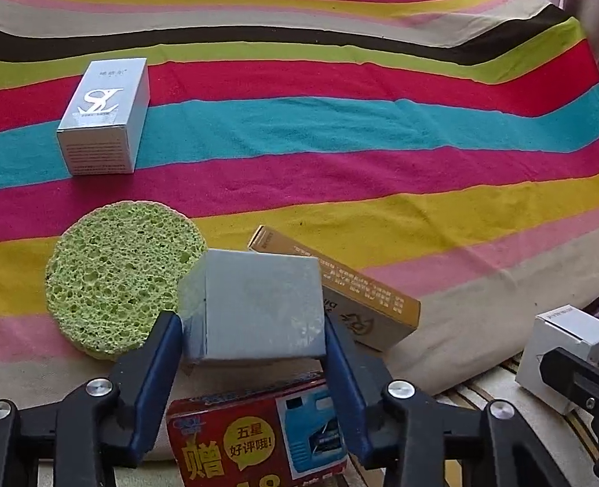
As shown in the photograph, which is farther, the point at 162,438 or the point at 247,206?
the point at 247,206

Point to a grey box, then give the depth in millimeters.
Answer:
[260,309], 102 millimeters

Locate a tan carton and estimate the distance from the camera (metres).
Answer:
(347, 289), 0.141 metres

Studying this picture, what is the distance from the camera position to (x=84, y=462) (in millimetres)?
49

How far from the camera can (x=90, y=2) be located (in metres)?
0.30

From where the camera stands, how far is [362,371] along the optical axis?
90 millimetres

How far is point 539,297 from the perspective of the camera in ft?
0.68

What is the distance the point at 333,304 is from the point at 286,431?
0.05 metres

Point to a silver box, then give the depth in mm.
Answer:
[103, 117], 160 mm

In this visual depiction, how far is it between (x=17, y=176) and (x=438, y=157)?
299 millimetres

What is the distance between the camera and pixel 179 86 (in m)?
0.24

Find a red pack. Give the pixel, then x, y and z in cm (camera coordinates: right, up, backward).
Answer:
(260, 445), at (-1.1, -6.6, -10.3)

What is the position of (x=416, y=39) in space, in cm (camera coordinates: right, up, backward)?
(17.6, 28.4, -43.1)

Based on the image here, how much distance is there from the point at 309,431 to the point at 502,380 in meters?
0.13

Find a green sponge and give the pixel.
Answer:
[121,277]

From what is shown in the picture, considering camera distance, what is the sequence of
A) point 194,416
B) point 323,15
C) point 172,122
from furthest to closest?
point 323,15 → point 172,122 → point 194,416

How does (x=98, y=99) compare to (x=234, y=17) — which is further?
(x=234, y=17)

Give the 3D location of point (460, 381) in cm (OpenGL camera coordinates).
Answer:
(8.8, -7.3, -16.8)

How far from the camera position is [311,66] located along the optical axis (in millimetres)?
301

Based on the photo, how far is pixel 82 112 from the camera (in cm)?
15.9

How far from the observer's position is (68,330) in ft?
0.39

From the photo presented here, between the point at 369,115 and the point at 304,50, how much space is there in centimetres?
11.2
